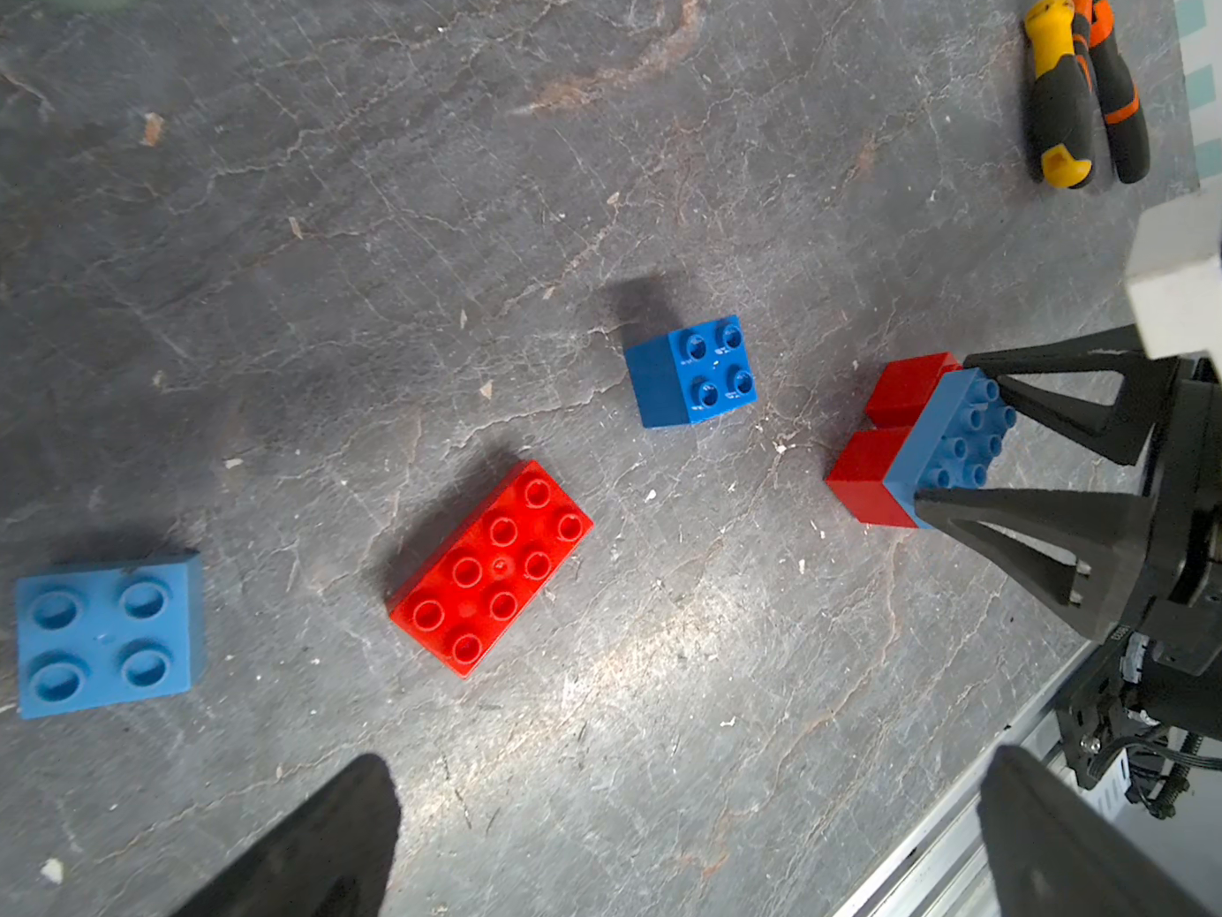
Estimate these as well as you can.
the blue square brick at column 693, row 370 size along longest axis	4.7 centimetres
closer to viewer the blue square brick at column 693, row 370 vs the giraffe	the blue square brick
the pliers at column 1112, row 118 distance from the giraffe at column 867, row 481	37.3 centimetres
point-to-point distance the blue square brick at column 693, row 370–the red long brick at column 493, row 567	9.5 centimetres
